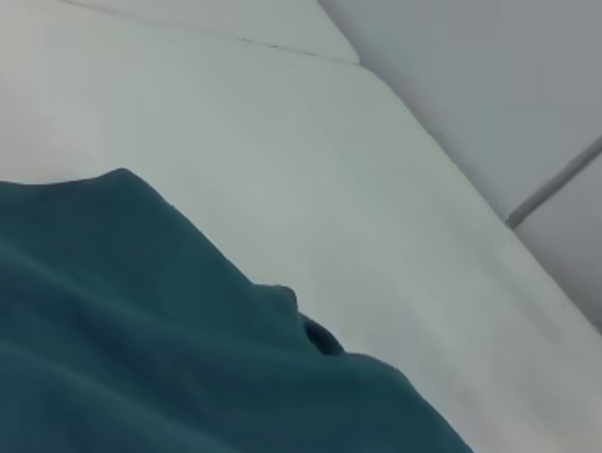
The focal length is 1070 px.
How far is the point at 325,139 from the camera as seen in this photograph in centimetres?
72.5

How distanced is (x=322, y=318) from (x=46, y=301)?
0.189 metres

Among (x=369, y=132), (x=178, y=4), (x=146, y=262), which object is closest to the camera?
(x=146, y=262)

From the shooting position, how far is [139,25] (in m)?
0.626

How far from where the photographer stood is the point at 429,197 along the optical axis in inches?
31.54

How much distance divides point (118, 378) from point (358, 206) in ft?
1.065

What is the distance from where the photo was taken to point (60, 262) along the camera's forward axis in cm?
40.6

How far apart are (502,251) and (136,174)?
1.367 feet

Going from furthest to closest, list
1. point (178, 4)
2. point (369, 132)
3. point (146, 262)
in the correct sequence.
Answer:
point (369, 132) > point (178, 4) > point (146, 262)

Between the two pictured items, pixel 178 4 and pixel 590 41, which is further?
pixel 590 41

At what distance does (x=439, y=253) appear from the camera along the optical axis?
0.730 m

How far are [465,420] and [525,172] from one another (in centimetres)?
36.1

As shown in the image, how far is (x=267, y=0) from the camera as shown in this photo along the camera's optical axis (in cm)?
85.0

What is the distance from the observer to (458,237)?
0.787m

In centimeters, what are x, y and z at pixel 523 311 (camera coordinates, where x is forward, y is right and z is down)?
(77.5, 16.0, 6.1)

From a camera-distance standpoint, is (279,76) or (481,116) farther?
(481,116)

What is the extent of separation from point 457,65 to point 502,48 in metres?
0.041

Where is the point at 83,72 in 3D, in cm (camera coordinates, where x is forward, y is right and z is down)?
(53.4, -10.9, -7.7)

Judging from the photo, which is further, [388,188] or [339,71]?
[339,71]

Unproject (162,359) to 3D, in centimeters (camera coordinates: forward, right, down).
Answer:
(39.9, -5.2, 4.9)

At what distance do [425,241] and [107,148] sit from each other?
0.290 metres

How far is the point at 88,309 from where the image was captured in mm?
388

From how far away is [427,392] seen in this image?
56.6 centimetres
